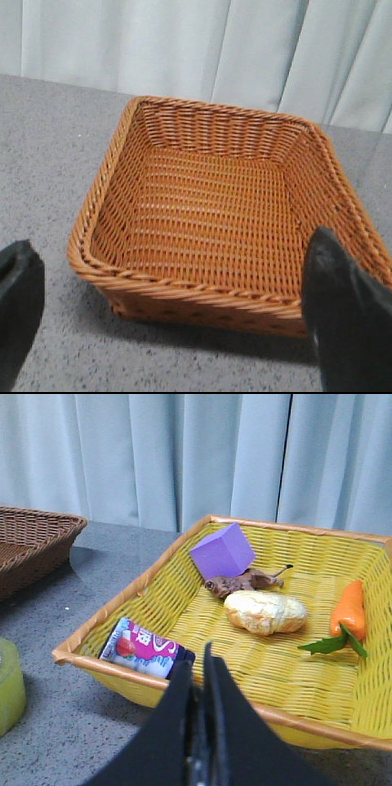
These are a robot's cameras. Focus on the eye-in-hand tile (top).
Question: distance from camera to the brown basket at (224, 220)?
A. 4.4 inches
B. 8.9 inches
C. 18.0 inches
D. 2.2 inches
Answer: C. 18.0 inches

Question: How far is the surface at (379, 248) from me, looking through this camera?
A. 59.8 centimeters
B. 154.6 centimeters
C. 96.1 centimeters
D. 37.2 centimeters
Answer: D. 37.2 centimeters

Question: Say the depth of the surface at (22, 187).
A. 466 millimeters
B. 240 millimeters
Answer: A. 466 millimeters

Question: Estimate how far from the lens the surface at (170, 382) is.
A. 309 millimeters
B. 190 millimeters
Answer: A. 309 millimeters

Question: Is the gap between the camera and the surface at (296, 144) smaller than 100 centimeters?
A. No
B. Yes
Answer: B. Yes

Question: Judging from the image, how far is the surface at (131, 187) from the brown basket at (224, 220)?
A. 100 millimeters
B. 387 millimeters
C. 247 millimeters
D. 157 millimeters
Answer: A. 100 millimeters

